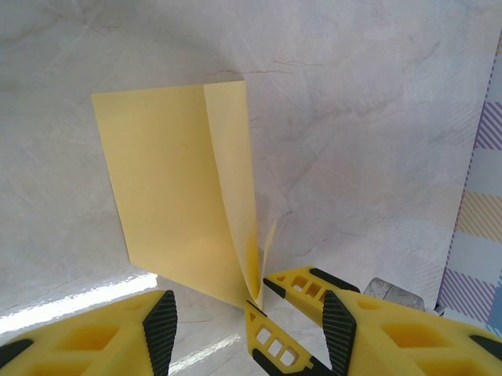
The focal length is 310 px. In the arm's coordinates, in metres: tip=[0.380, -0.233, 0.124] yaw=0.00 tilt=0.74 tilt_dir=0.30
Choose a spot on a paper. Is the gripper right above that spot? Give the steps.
Paper: pixel (176, 145)
Spot straight below the gripper: (123, 219)
Offset right in the picture: about 0.034 m
Offset up in the picture: about 0.038 m
Picture right, in the arm's axes = (cos(yaw), sin(yaw)) = (cos(0.00), sin(0.00)) = (1.000, 0.000)
Picture up, in the arm's axes = (-sin(yaw), cos(yaw)) = (0.000, 1.000)
Move = offset right * picture right + offset up * picture up = 0.034 * (1.000, 0.000) + 0.038 * (0.000, 1.000) = (0.034, 0.038) m
Goal = tip + move = (0.380, -0.233) + (0.034, 0.038) = (0.414, -0.195) m
Distance to move = sqrt(0.034^2 + 0.038^2) = 0.051 m
Lined up (within 0.02 m)? 0.051 >= 0.02, so no
